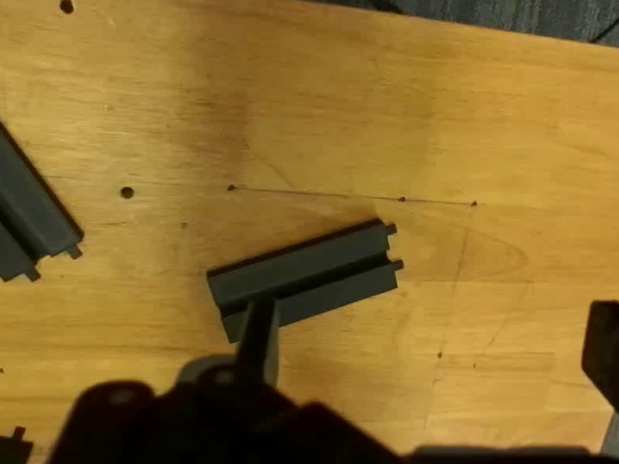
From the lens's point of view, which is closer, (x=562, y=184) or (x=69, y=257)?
(x=69, y=257)

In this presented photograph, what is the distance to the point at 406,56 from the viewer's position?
1.459 ft

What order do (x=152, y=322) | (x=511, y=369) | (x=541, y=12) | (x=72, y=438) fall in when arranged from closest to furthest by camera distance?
(x=72, y=438)
(x=152, y=322)
(x=511, y=369)
(x=541, y=12)

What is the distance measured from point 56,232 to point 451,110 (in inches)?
12.57

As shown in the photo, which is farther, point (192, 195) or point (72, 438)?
point (192, 195)

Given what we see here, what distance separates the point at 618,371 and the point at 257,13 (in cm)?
35.1

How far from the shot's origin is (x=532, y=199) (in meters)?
0.510

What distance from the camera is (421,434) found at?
57.2cm

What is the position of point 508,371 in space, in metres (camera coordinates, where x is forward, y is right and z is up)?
(0.569, 0.199, -0.140)

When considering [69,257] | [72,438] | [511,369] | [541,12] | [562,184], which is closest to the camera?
[72,438]

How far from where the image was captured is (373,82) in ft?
1.465

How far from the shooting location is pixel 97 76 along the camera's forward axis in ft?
1.333

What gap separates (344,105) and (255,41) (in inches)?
3.23

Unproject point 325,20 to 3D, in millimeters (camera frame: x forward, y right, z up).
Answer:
(424, 12, 154)

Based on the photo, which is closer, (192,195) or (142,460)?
(142,460)

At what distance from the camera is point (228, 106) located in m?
0.431

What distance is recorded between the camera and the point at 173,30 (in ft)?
1.332

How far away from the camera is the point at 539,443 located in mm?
610

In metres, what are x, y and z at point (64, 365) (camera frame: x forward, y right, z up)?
(0.473, -0.199, -0.109)

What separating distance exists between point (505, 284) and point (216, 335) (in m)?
0.269

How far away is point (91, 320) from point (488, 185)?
34.9 cm

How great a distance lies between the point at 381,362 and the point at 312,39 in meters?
0.292

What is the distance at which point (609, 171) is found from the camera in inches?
20.40
